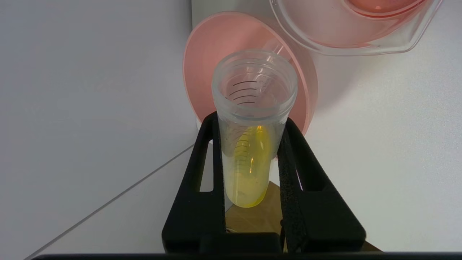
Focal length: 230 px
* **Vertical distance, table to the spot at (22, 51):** 19.6 centimeters
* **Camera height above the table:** 23.7 centimeters
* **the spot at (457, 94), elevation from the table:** 0.0 centimeters
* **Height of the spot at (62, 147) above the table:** 20.4 centimeters
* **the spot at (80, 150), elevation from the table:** 19.0 centimeters
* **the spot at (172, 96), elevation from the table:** 5.0 centimeters
